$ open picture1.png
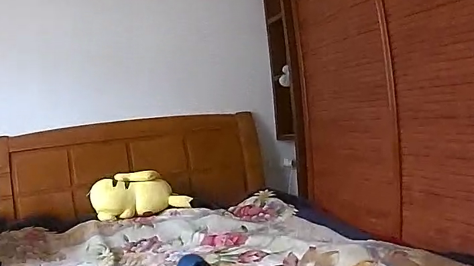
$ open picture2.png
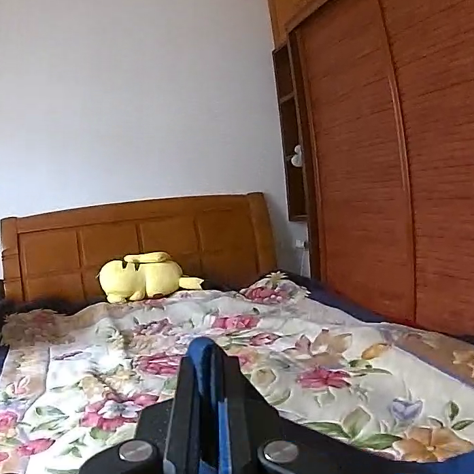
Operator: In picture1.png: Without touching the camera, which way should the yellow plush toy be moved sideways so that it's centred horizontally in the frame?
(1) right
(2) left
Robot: (1) right
